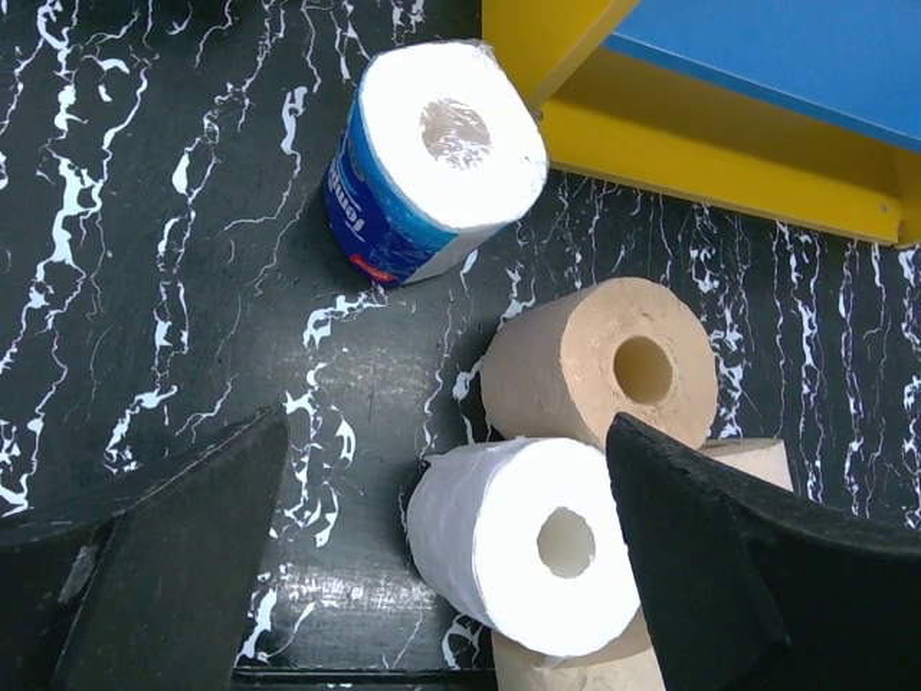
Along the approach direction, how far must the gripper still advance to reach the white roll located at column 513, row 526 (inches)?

1.3 in

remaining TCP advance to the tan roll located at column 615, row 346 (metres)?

0.125 m

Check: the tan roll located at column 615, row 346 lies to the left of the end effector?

Nope

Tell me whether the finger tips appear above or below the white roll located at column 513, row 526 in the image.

Above

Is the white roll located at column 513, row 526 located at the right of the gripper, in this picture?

Yep

